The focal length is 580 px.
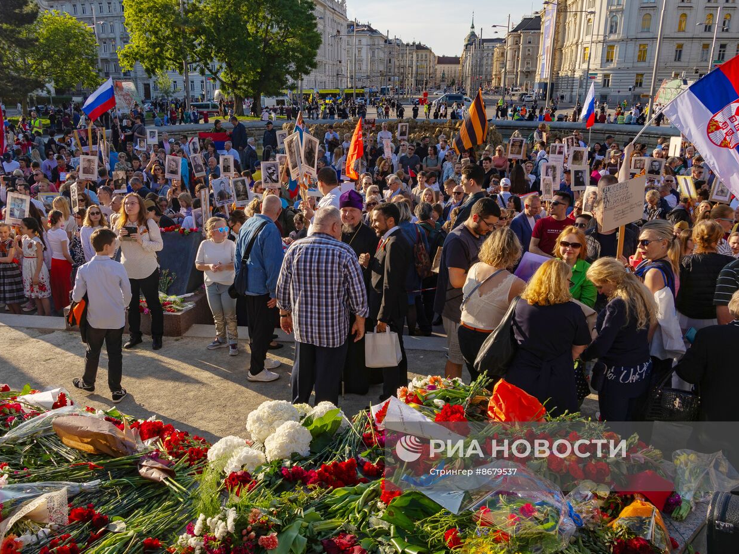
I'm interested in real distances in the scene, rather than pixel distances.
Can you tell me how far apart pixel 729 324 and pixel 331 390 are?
3.01m

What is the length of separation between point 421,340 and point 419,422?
12.2ft

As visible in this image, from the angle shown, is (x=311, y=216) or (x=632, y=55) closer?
(x=311, y=216)

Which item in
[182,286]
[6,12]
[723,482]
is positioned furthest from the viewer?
[6,12]

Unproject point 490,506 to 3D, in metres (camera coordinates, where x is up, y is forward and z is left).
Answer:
(-1.07, 2.69, -0.56)

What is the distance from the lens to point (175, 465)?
134 inches

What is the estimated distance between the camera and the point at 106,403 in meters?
5.63

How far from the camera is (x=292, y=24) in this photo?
4034 cm

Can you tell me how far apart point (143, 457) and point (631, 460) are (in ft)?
9.07

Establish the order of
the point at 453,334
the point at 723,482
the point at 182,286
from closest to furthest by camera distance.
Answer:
the point at 723,482 → the point at 453,334 → the point at 182,286

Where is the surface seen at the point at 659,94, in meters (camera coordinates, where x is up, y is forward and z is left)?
(7.62, 23.95, -12.10)

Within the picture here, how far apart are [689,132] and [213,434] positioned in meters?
5.46

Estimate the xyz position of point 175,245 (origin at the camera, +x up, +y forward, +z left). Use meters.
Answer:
(0.49, 9.19, 3.04)

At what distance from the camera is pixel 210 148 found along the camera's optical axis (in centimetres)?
1681

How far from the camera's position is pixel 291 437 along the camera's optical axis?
3.32 meters

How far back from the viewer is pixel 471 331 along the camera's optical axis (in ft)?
15.4

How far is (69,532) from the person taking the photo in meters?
2.93

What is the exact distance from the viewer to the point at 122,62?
3970 cm

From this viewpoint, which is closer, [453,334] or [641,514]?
[641,514]

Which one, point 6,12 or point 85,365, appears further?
point 6,12

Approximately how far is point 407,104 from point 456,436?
78.2m

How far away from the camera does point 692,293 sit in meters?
5.15

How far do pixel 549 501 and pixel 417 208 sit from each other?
15.6 feet
